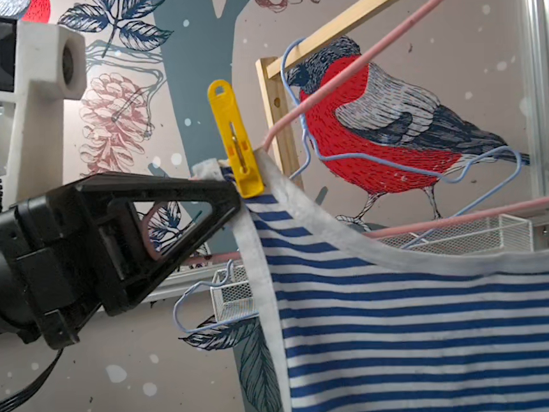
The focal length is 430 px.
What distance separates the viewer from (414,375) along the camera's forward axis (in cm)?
23.1

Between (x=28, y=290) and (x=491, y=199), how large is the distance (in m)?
0.69

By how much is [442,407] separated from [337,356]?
0.213 feet

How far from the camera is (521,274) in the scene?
0.774ft

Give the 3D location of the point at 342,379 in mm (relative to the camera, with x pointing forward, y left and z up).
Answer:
(227, -37, -89)

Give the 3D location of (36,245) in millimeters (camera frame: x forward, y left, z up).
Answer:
(195, 111, -18)

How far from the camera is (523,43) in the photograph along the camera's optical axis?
0.69 meters

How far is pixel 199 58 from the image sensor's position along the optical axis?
675 mm

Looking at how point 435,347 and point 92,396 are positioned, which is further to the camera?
point 92,396

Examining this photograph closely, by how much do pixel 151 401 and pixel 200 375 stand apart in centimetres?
9.6

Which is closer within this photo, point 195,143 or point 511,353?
point 511,353

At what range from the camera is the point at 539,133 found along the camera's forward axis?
2.258ft

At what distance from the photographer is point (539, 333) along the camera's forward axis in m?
0.23

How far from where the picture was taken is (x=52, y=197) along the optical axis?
0.19 meters

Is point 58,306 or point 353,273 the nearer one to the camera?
point 58,306

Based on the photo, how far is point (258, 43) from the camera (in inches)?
26.69

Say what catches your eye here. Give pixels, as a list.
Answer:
- pink hanger (409, 29)

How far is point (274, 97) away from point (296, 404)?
1.157 ft
